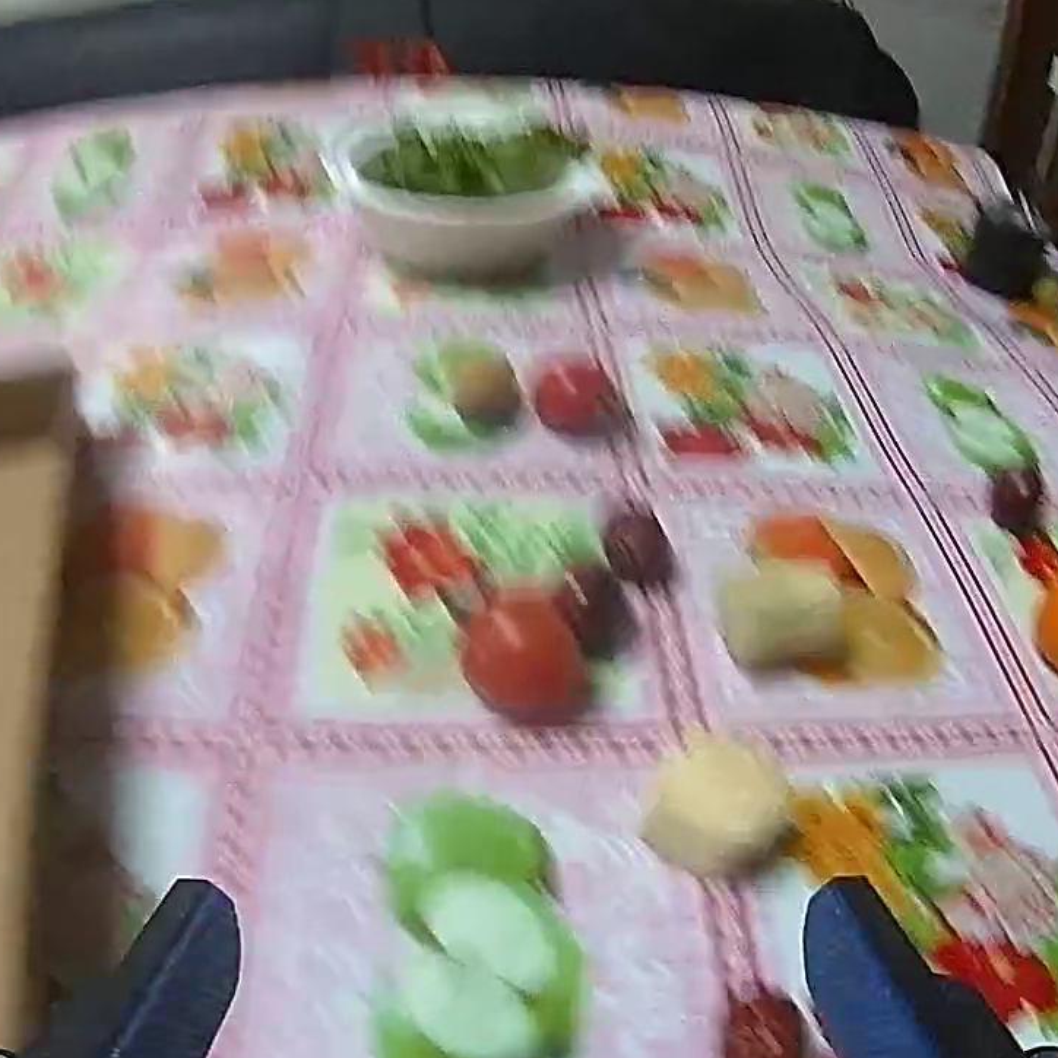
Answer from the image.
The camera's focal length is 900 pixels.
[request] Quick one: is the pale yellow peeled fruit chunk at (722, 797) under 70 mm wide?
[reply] yep
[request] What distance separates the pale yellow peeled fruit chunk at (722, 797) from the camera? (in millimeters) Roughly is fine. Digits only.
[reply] 208
